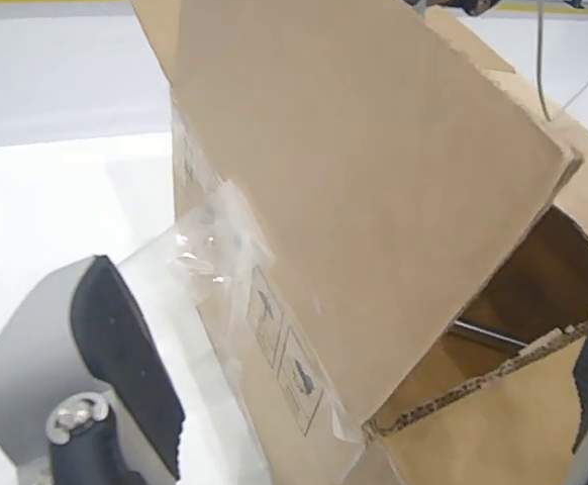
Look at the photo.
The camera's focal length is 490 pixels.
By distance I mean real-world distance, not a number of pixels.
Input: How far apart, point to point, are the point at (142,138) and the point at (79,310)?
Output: approximately 44.9 centimetres
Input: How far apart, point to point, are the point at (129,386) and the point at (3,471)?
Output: approximately 25.9 centimetres
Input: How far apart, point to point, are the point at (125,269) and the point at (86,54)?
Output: approximately 163.3 centimetres
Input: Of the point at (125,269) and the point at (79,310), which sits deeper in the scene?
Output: the point at (125,269)
